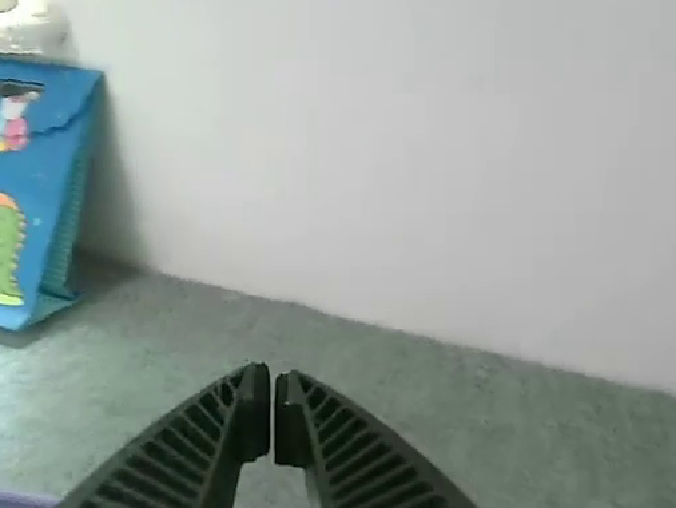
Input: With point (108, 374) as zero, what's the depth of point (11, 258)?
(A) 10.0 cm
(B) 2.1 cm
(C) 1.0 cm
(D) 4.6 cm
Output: (A) 10.0 cm
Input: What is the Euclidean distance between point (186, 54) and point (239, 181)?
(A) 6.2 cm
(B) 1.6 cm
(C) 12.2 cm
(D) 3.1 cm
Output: (C) 12.2 cm
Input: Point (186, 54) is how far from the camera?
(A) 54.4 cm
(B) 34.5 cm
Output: (A) 54.4 cm
